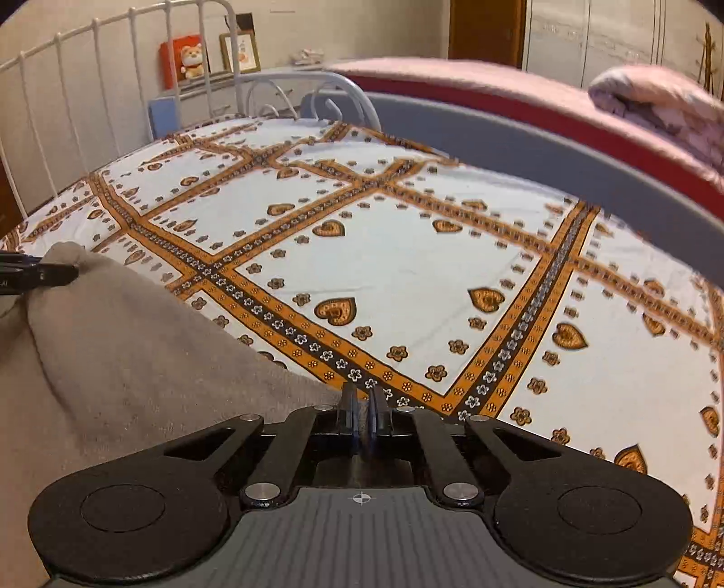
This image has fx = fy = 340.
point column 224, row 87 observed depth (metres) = 1.49
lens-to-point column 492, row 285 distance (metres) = 0.21
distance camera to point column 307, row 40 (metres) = 1.95
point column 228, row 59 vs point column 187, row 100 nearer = point column 187, row 100
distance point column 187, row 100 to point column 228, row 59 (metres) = 0.57
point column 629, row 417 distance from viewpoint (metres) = 0.13
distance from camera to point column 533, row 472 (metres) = 0.06
